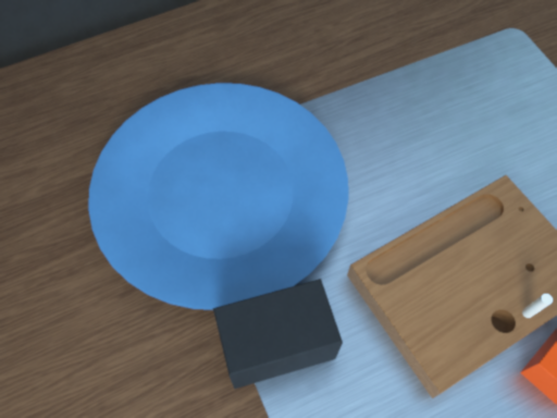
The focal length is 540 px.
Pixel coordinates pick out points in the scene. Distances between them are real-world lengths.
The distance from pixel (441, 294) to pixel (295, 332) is 141 mm.
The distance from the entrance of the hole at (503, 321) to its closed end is 22 mm.
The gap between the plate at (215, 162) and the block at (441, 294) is 24 mm.
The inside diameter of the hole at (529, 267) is 8 mm.
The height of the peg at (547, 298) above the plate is 39 mm.
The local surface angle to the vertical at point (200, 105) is 76 deg.
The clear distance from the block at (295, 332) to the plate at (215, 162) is 8 mm.
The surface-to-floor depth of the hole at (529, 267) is 6 mm.
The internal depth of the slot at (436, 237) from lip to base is 7 mm.
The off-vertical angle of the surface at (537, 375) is 0 deg.
